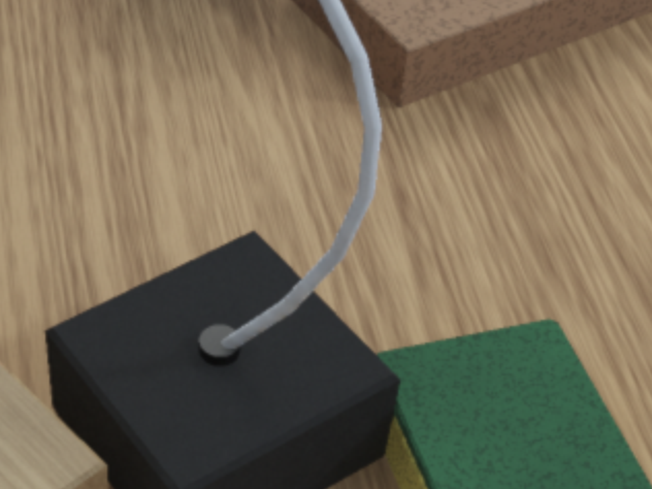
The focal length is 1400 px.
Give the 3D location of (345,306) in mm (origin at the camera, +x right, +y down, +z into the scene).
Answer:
(7, 23, 524)

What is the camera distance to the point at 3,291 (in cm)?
51.5

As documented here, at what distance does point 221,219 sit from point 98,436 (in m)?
0.131

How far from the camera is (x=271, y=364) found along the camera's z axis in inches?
17.46

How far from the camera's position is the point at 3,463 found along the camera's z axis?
0.382 metres

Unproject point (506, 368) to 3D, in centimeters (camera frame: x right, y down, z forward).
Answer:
(5.9, 4.1, 47.1)

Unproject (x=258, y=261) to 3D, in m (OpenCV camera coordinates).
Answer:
(-0.022, 0.005, 0.474)

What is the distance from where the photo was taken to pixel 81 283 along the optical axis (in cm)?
52.1

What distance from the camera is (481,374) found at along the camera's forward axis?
1.537 ft

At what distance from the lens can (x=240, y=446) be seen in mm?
420

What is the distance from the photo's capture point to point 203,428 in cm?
42.4

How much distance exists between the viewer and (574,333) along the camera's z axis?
52.5cm

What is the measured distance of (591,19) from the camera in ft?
2.098
